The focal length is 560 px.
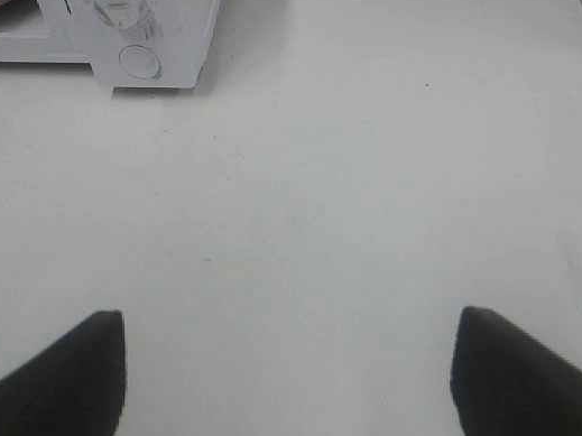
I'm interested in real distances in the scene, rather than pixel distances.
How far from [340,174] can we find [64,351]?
15.24 inches

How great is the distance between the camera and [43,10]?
18.29 inches

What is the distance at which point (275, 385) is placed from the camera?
36.1cm

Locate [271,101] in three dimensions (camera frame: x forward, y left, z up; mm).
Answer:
(531, 18, 111)

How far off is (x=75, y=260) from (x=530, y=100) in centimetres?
42.2

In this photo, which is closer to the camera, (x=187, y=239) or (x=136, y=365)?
(x=136, y=365)

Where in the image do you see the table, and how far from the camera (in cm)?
(379, 158), 48.1 cm

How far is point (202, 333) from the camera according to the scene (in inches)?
15.14

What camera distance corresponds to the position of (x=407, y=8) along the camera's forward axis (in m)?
0.62

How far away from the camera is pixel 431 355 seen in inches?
14.56

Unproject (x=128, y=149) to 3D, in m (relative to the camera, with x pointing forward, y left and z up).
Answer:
(0.497, 0.145, 0.061)

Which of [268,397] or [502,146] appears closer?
[268,397]

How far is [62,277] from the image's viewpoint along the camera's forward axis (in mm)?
415

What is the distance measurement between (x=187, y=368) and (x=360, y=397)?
113 millimetres

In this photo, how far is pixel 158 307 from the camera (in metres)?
0.40

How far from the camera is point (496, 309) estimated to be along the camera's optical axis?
39.0cm

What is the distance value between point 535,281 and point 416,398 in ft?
0.41

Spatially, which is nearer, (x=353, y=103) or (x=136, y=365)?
(x=136, y=365)
